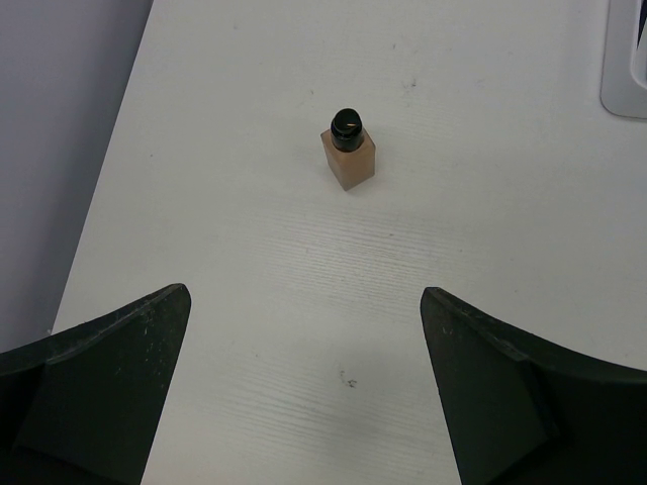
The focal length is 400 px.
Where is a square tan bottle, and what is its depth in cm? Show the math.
Pixel: (349, 147)
Endpoints: (328, 159), (369, 136)
Apparent span = sqrt((369 - 328)^2 + (159 - 136)^2) = 47 px
Physical span ≈ 3.5 cm
Depth = focal length * physical span / apparent span = 400 * 3.5 / 47 = 29.8 cm
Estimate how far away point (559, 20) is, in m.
0.358
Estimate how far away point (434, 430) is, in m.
0.313
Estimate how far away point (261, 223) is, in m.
0.360
